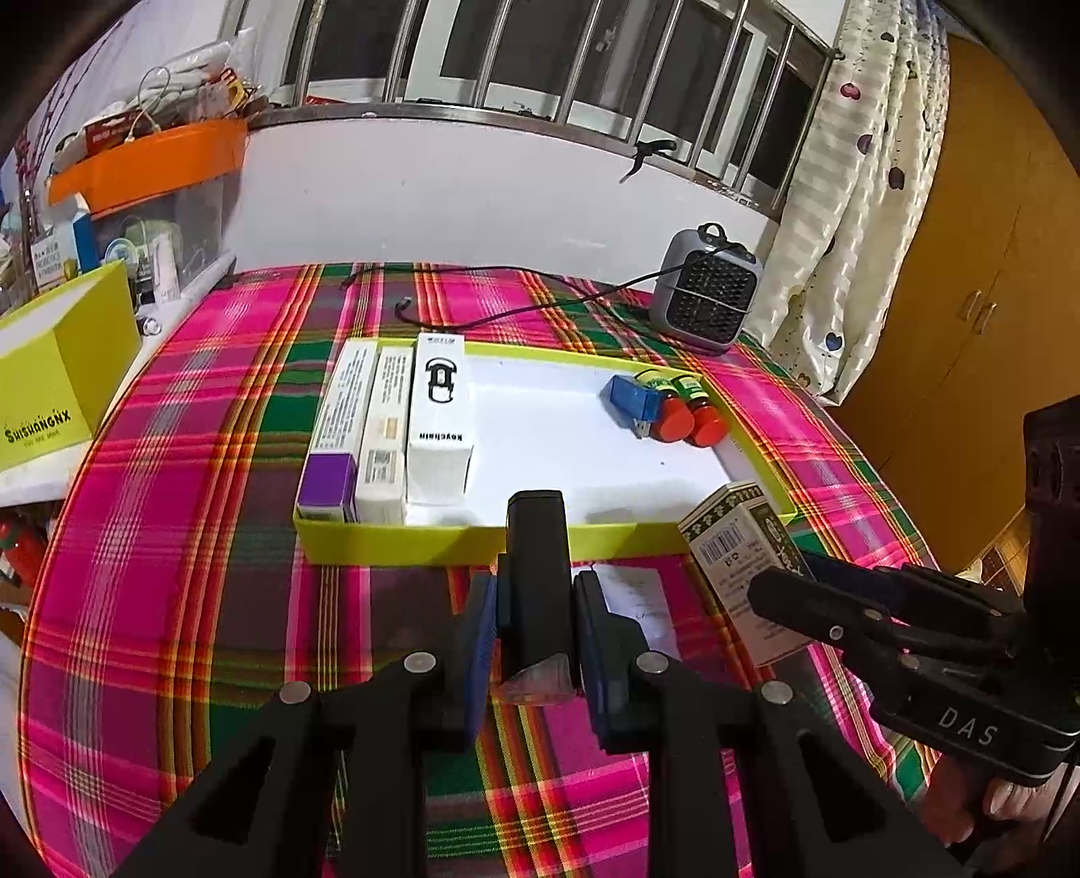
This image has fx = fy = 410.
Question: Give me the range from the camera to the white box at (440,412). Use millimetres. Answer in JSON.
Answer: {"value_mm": 195}

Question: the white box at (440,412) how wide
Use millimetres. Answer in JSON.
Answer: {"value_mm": 32}

